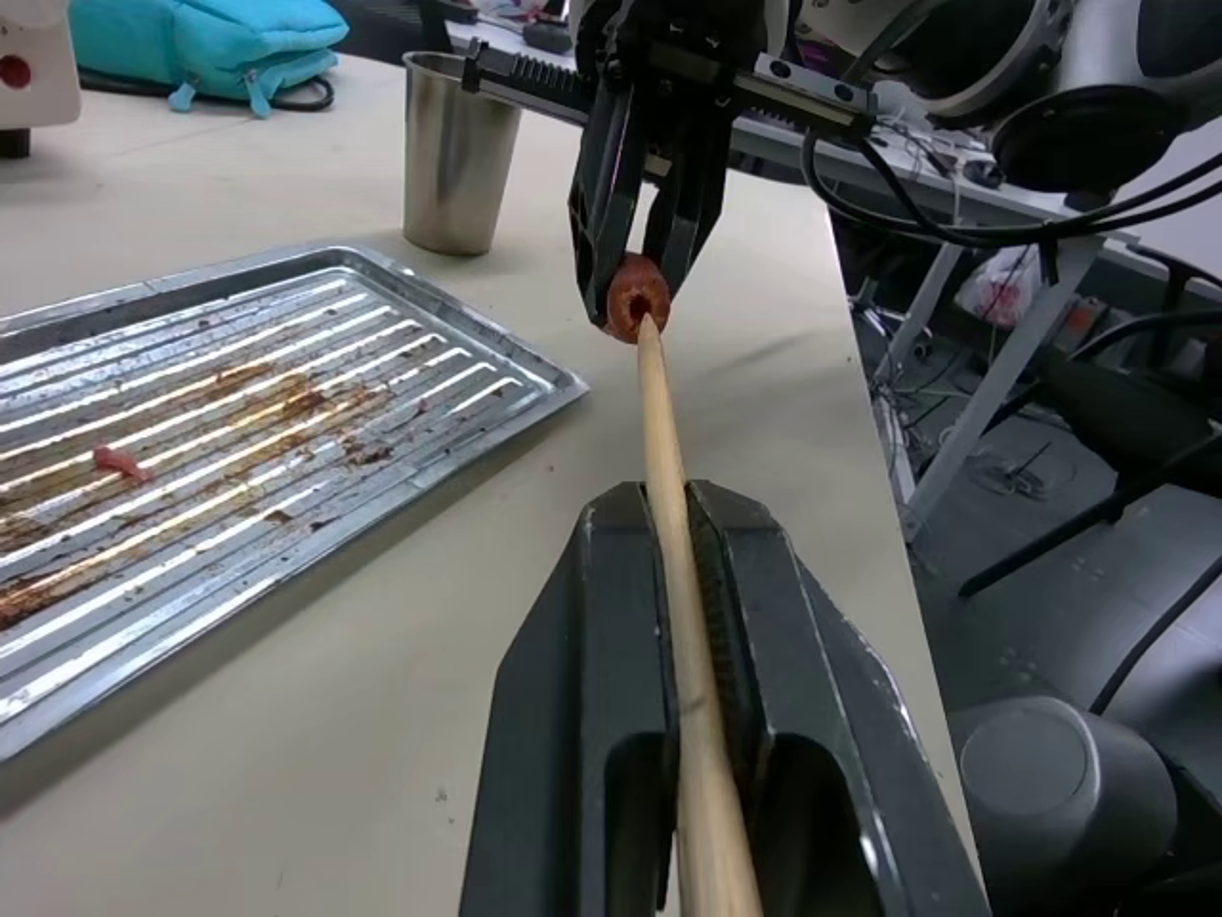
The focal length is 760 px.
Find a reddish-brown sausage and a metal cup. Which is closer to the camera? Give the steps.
Reddish-brown sausage: pixel (638, 291), depth ≈ 18.8 cm
Metal cup: pixel (461, 132), depth ≈ 36.8 cm
Comparison: 18.8 < 36.8
Answer: reddish-brown sausage
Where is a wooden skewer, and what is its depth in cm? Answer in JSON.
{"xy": [715, 854], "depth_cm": 6.1}
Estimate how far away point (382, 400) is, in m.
0.265
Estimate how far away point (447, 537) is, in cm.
21.1
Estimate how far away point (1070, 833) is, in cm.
32.2
